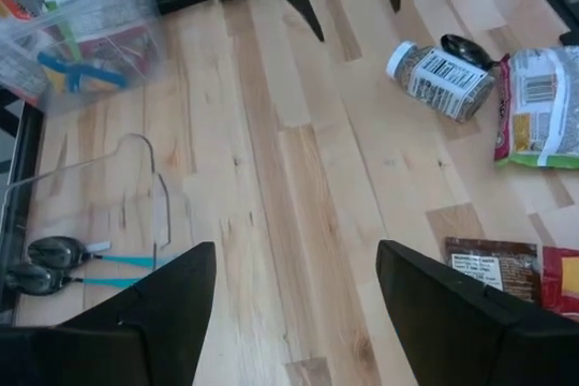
offset from gripper axis to the packets near (488, 263): Right: 19.4 cm and down: 11.3 cm
the packets near (488, 263) forward separation from the fingertips along the tool axis: 18.6 cm
